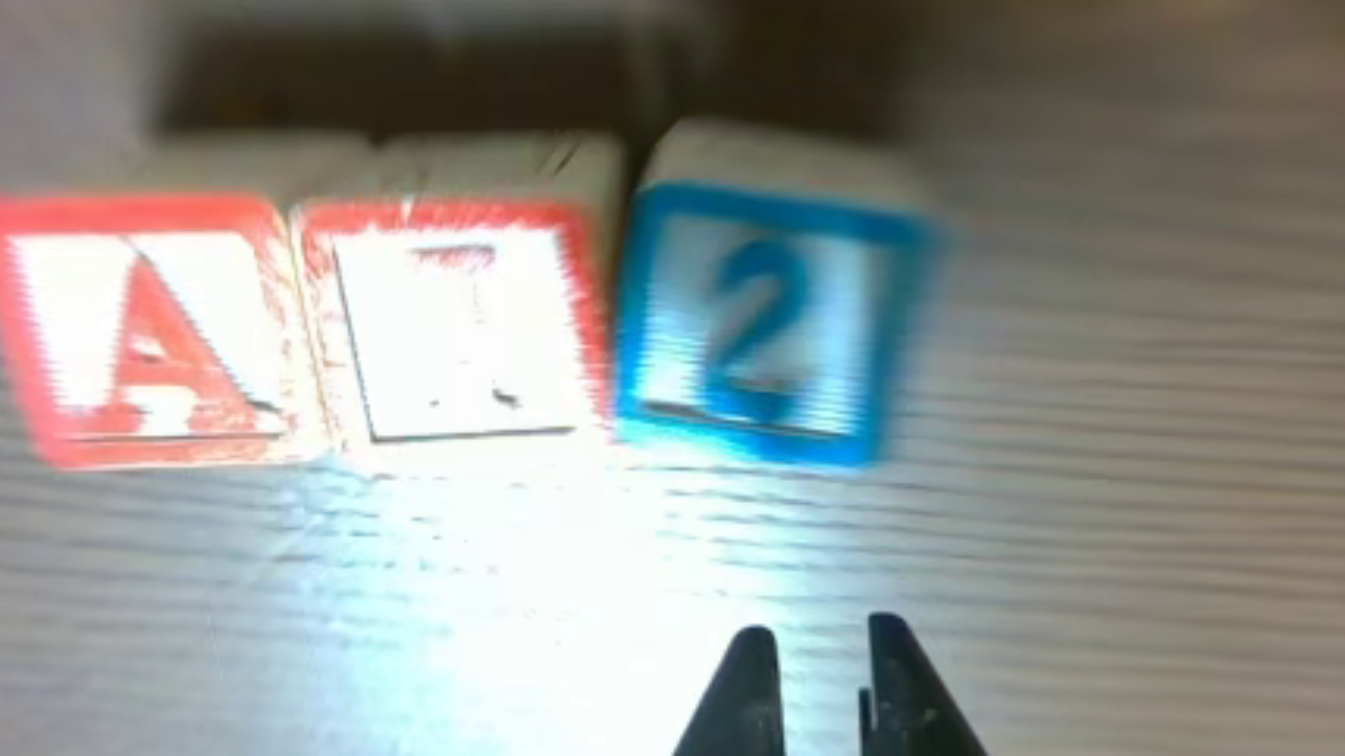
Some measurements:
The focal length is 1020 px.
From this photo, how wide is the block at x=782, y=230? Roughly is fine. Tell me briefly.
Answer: Approximately 29 mm.
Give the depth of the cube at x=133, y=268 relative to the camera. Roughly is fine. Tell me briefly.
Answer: Somewhere near 94 mm.
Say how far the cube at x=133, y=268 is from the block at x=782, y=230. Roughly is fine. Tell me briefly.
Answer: Best guess: 61 mm.
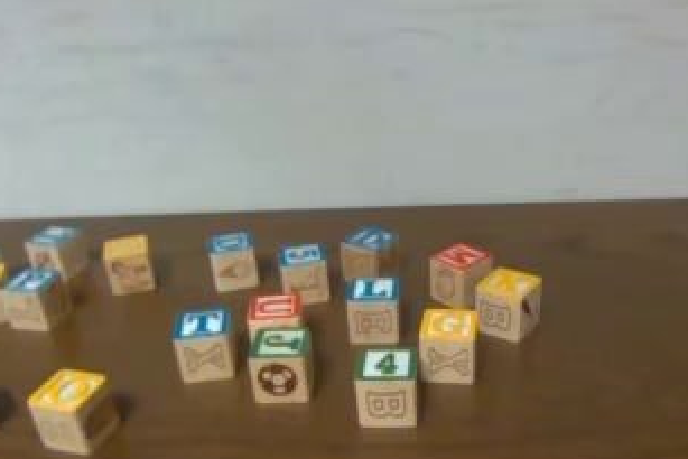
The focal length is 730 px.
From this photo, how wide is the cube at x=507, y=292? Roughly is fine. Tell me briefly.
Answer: Approximately 39 mm.
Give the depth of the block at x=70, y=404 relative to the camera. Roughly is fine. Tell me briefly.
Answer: Somewhere near 360 mm.
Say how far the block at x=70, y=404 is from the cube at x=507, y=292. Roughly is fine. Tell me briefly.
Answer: Best guess: 245 mm.
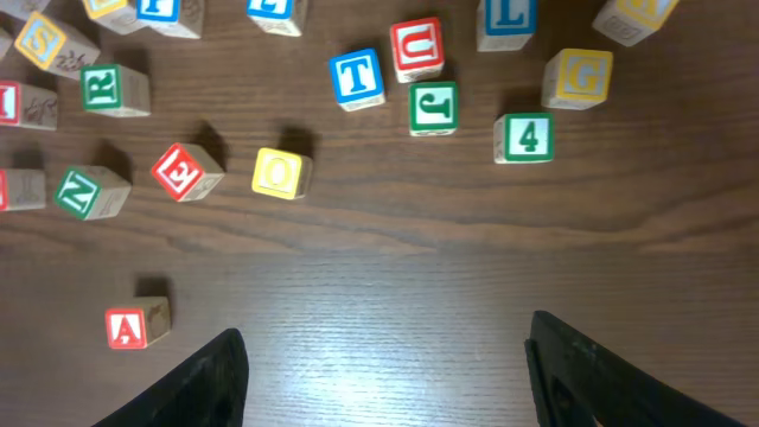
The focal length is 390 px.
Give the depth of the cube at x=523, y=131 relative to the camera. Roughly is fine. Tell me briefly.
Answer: Somewhere near 239 mm.
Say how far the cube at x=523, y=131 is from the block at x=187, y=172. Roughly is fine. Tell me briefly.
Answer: Best guess: 223 mm.
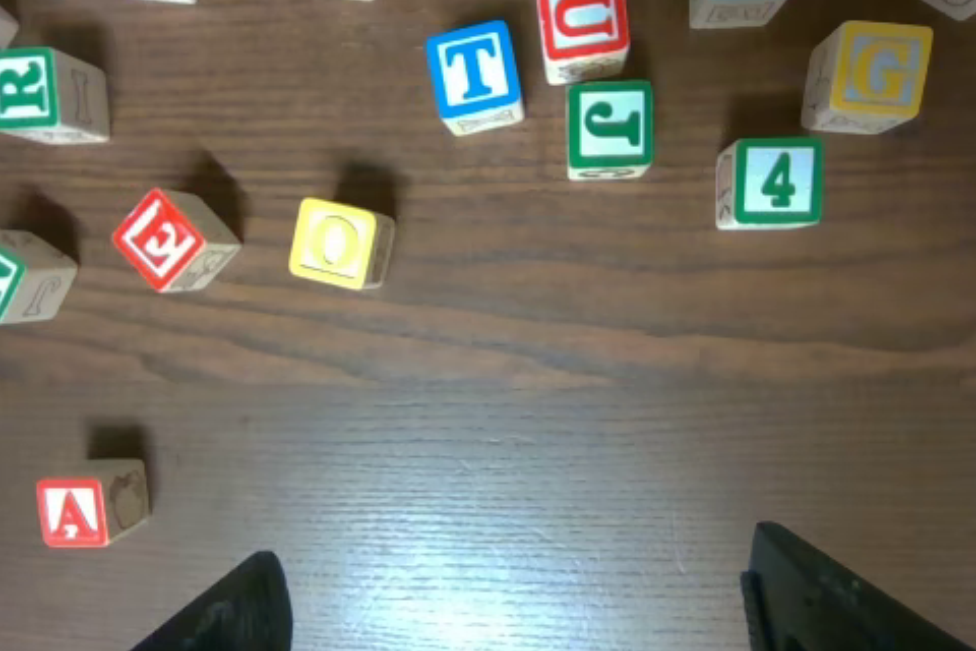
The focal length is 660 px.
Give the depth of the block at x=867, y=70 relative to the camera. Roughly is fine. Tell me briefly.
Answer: Somewhere near 224 mm.
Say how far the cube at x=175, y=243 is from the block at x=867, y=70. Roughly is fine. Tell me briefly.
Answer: Best guess: 259 mm.
